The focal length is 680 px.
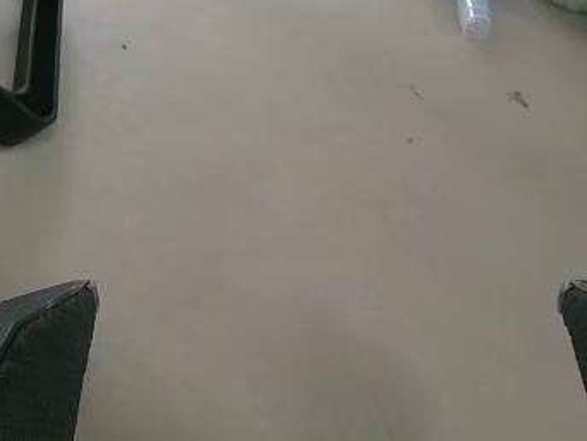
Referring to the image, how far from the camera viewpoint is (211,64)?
8.07 inches

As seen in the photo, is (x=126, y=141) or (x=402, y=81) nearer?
(x=126, y=141)

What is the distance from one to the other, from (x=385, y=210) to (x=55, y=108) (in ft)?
0.29

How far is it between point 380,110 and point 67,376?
5.62 inches

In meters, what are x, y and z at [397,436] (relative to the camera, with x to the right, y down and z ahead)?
(0.021, 0.044, 0.136)

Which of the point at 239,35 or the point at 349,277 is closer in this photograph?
the point at 349,277

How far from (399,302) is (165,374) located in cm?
5.7

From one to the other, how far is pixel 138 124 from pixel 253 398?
3.33 inches

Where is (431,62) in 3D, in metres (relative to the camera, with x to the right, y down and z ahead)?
(0.045, -0.052, 0.229)

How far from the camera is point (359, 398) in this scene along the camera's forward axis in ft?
0.46

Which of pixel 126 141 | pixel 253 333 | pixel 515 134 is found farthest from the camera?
pixel 515 134

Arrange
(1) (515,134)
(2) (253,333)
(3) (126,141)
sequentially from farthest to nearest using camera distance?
(1) (515,134)
(3) (126,141)
(2) (253,333)

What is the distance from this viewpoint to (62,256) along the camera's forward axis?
0.485 ft

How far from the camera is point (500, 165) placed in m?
0.20

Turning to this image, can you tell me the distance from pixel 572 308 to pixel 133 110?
0.412ft

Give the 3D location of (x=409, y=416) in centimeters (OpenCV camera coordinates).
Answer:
(2.4, 4.1, 14.0)

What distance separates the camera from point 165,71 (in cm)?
19.8

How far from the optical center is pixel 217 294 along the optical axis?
0.15 meters

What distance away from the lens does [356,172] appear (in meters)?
0.19

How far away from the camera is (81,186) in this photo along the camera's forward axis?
0.16m

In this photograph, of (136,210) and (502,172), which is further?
(502,172)

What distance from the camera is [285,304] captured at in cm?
15.2

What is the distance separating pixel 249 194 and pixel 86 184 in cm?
4.0
